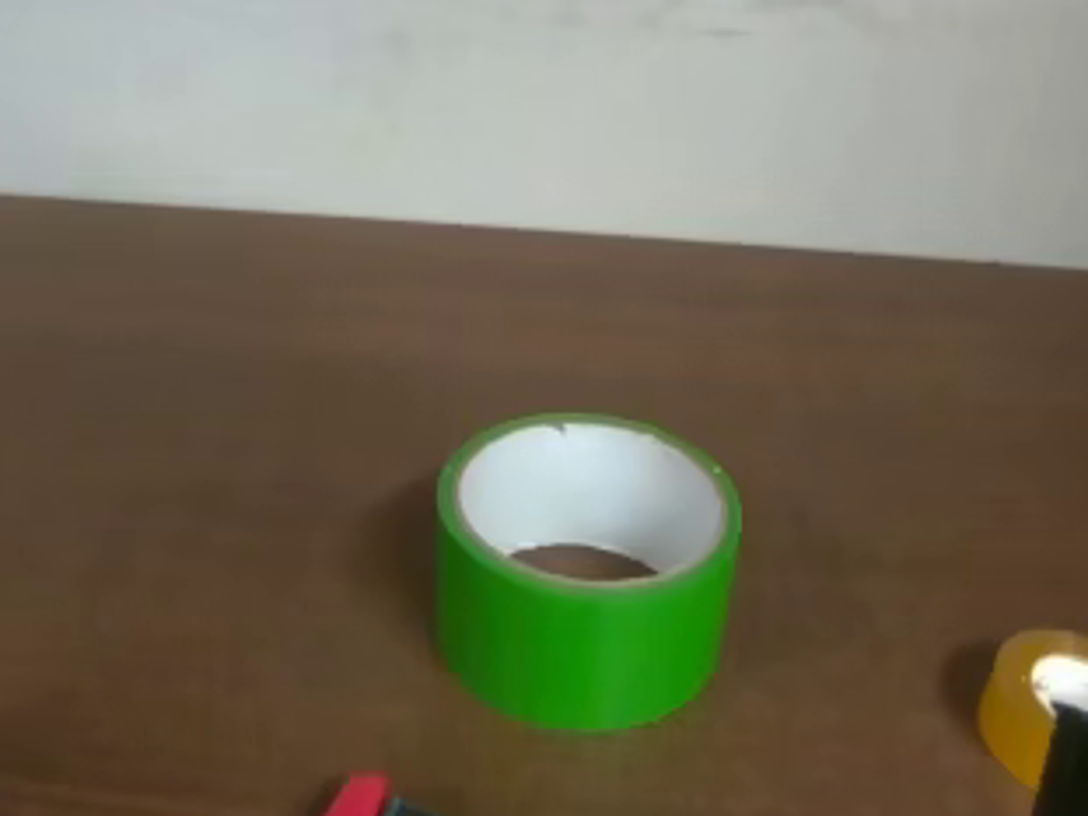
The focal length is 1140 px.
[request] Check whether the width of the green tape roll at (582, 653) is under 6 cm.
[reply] no
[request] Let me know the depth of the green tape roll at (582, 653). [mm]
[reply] approx. 303 mm
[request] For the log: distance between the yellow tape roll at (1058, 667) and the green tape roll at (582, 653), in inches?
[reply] approx. 5.5 in
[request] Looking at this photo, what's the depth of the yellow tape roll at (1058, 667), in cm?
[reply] approx. 32.5 cm
